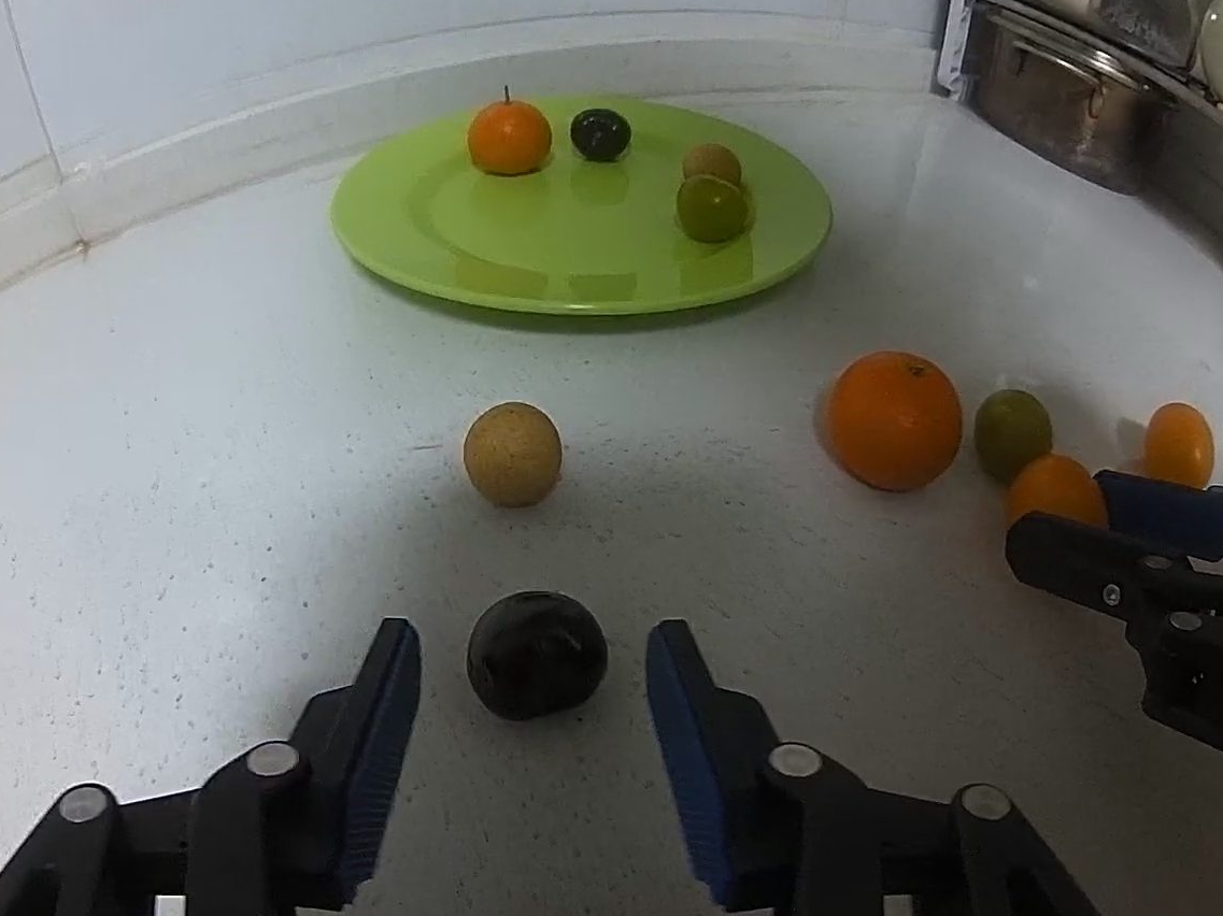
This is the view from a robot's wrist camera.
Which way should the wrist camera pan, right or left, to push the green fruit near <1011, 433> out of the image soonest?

Left.

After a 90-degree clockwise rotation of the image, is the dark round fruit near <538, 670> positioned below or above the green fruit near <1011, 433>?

Above.

